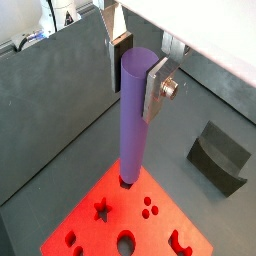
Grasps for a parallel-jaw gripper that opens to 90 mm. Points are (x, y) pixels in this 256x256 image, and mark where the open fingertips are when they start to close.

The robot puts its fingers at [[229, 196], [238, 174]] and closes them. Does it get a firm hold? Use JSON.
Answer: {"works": false, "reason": "off_balance"}

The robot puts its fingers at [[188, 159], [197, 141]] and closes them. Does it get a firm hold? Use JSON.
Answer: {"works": false, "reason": "off_balance"}

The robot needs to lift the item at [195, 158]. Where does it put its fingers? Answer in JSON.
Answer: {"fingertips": [[211, 184], [219, 163]]}

